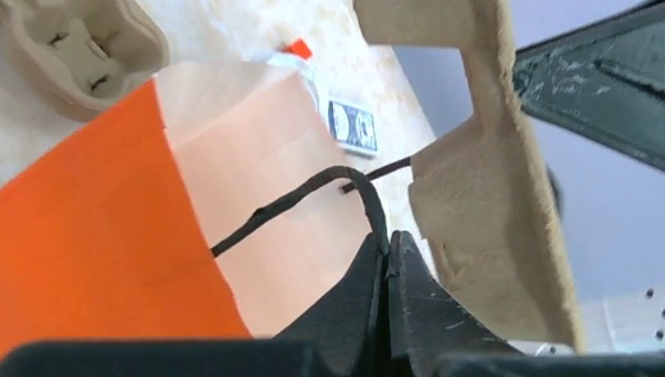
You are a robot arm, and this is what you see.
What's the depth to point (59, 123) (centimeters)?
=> Approximately 48.5 centimeters.
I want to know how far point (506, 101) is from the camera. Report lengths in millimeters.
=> Somewhere near 168 millimeters.
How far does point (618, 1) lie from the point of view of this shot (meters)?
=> Approximately 0.681 meters.
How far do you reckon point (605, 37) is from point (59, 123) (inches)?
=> My estimate is 17.6 inches.
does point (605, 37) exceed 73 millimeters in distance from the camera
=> yes
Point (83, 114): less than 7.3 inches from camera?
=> no
